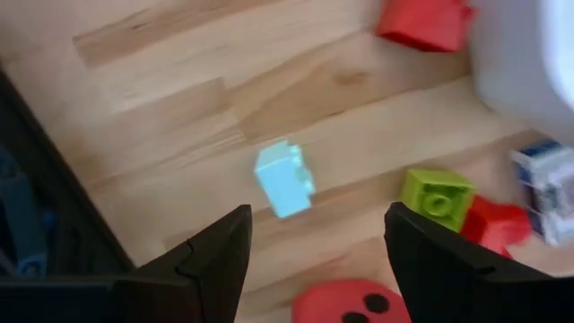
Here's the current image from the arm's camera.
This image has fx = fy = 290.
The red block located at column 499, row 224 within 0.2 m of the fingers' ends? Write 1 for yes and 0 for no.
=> 1
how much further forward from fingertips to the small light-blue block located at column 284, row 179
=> Ignoring sideways offset, the small light-blue block located at column 284, row 179 is ahead of the fingertips along the tool axis by 4.7 cm.
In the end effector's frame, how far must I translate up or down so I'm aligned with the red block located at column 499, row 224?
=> The up/down offset of the red block located at column 499, row 224 from the tool axis, in the gripper's own frame, is 3.4 cm down.
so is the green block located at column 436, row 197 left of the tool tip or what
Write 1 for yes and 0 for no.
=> 0
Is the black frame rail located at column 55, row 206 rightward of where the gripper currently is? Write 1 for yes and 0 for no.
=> 0
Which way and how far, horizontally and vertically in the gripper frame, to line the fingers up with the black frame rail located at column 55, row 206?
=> The alignment correction needed for the black frame rail located at column 55, row 206 in the gripper frame is 15.0 cm left and 2.7 cm down.
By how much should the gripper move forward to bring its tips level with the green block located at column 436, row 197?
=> Looking down the gripper's axis, the fingertips are behind the green block located at column 436, row 197 by 5.6 cm.
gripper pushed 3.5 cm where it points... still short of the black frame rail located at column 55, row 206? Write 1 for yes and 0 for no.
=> 1
